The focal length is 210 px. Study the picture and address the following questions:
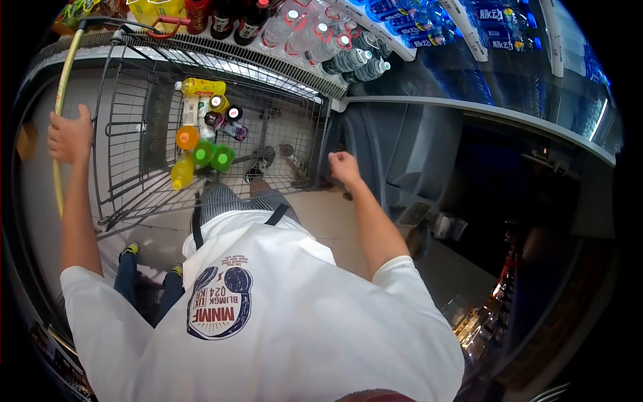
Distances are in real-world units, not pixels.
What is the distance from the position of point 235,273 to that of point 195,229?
0.277 meters

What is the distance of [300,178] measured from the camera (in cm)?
132.9

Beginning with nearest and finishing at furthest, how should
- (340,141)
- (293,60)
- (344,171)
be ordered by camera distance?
(344,171)
(293,60)
(340,141)

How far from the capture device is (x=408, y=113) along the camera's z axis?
0.716 metres

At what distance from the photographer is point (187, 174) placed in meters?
0.596

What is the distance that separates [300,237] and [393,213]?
48.0 cm

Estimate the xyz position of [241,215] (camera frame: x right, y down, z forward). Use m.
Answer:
(-0.176, 0.039, 0.470)

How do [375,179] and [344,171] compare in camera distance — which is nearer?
[344,171]

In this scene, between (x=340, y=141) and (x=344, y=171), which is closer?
(x=344, y=171)

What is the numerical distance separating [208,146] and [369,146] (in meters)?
0.637

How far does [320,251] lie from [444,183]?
742mm

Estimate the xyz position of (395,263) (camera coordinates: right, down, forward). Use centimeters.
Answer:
(15.7, 12.3, 36.3)

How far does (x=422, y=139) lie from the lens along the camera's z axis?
67.0 cm

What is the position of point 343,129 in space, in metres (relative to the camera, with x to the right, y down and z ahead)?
(0.140, -0.345, 0.969)

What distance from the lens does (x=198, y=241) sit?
1.361ft

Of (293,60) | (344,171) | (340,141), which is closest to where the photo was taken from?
(344,171)

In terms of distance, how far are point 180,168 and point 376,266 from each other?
2.132 ft

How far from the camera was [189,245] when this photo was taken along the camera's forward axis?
414 mm

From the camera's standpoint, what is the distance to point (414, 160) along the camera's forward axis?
0.691 metres

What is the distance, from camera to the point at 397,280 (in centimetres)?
31.6

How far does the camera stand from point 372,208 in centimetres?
45.7

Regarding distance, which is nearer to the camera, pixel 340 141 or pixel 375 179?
pixel 375 179

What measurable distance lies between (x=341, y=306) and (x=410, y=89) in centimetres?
81.9
